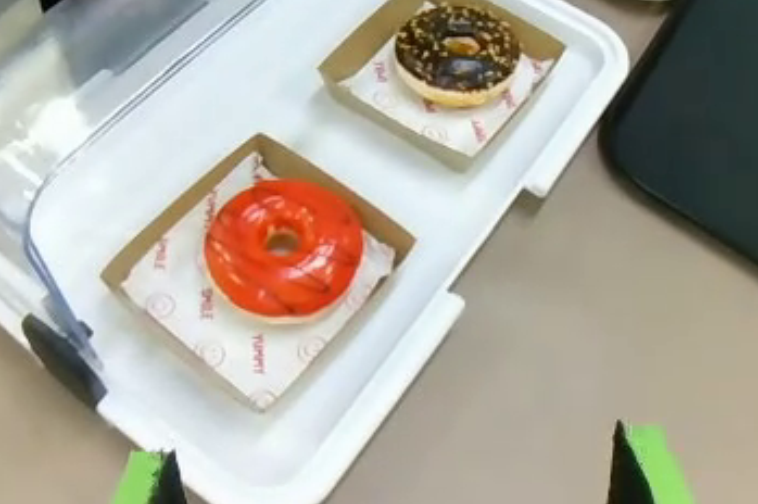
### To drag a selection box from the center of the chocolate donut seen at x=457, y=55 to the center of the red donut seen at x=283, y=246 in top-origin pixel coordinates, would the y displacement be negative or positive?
Positive.

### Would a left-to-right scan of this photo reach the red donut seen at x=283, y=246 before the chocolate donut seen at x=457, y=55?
Yes.

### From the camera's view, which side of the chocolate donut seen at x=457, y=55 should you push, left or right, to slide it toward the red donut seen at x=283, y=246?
Right.

